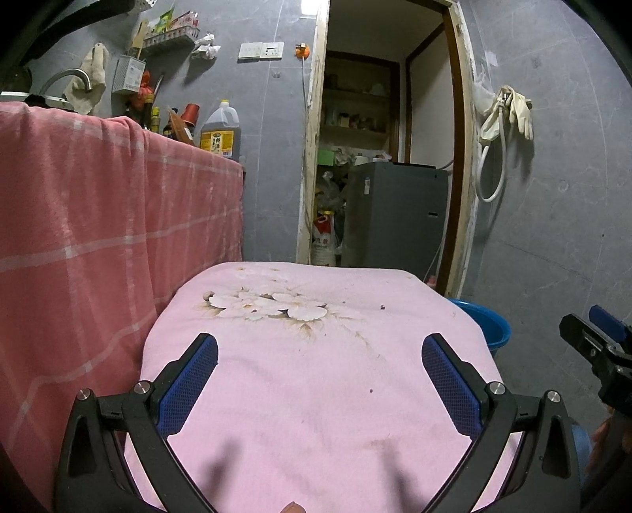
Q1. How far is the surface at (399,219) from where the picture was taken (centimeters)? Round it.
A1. Around 128 cm.

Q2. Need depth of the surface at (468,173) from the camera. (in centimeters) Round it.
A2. It's 87 cm away.

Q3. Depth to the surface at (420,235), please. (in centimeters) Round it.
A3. 132 cm from the camera.

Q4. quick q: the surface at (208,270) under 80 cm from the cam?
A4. Yes

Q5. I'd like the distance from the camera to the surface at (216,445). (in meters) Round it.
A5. Looks like 0.13 m.

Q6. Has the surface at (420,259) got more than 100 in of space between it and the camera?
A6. No

